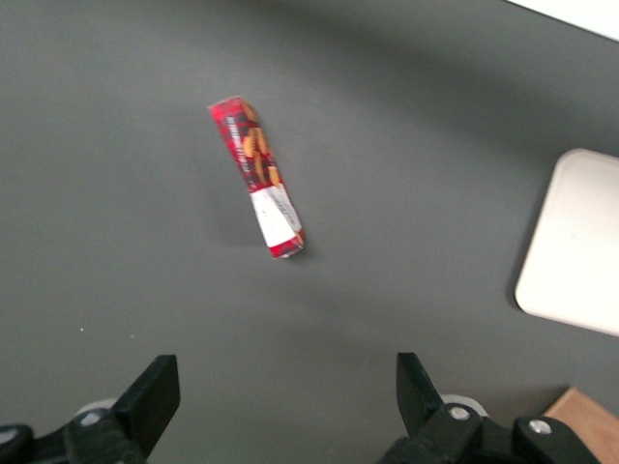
[request] Find the distance between point column 484, row 397 and the camera.
[a] 25.1 in
[b] 50.7 in
[c] 6.2 in
[d] 12.5 in
[reply] [a]
[request] please estimate depth for point column 415, row 326
[a] 84.2 in
[b] 13.1 in
[c] 45.3 in
[d] 24.3 in
[reply] [d]
[request] How far from point column 445, row 266 is point column 415, row 326?
[a] 1.4 in
[b] 2.5 in
[c] 4.3 in
[reply] [c]
[request] Does point column 340, row 58 lie beyond 30 in of the camera?
[a] No
[b] Yes
[reply] [a]
[request] need distance point column 183, row 407 to point column 484, row 397
[a] 20.3 in
[b] 75.8 in
[c] 39.2 in
[reply] [a]
[request] What depth would a depth sensor at the camera report for point column 183, row 407?
[a] 14.9 in
[b] 25.2 in
[reply] [b]
[request] What's the z-distance of point column 346, row 115 from the camera?
[a] 22.4 in
[b] 38.8 in
[reply] [a]
